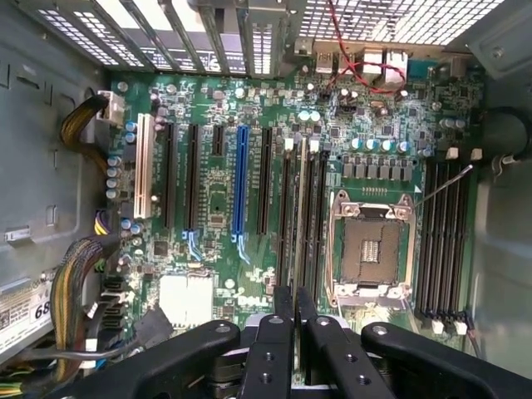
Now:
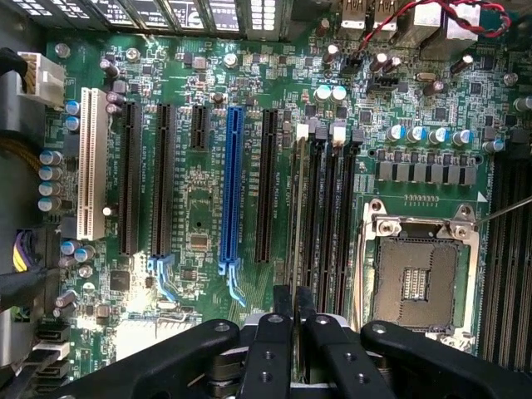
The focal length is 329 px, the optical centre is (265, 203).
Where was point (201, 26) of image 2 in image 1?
[219, 68]
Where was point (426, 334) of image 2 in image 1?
[379, 287]
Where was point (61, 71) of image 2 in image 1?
[122, 101]
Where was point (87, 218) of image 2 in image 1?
[141, 203]
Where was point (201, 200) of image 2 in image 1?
[219, 191]
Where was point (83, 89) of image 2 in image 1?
[139, 114]
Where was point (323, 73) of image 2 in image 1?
[304, 102]
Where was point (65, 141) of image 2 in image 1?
[124, 150]
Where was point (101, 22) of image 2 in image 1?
[150, 67]
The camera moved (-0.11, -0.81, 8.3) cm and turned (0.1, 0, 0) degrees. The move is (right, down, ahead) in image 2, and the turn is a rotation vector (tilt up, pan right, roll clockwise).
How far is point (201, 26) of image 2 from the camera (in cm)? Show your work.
Same point in image 1: (219, 68)
Lens distortion: small
With the camera's turn undone = (219, 68) rotated by (-0.1, 0, 0) degrees = (219, 69)
Parallax in y = 69 - 26 = 43 px
Pixels from centre = 69 - 203 = -134 px
Depth = (focal length * move down - pixels from centre * move ahead) / parallax = (329 * (-0.81) - (-134) * 8.3) / 43 = (-266.49 - (-1112.2)) / 43 = 845.71 / 43 = 19.7 cm
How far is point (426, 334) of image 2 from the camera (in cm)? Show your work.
Same point in image 1: (379, 287)
Lens distortion: small
With the camera's turn undone = (379, 287) rotated by (-0.1, 0, 0) degrees = (379, 288)
Parallax in x = 379 - 426 = -47 px
Pixels from centre = 379 - 265 = 114 px
Depth = (focal length * move right - pixels from centre * move ahead) / parallax = (329 * (-0.11) - 114 * 8.3) / (-47) = (-36.19 - 946.2) / (-47) = -982.39 / (-47) = 20.9 cm
